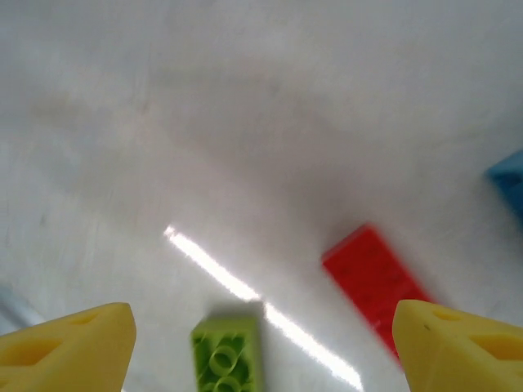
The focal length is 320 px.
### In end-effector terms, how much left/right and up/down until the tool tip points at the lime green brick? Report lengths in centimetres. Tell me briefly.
I'd say 1.8 centimetres left and 6.7 centimetres down.

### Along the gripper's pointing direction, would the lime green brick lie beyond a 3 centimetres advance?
Yes.

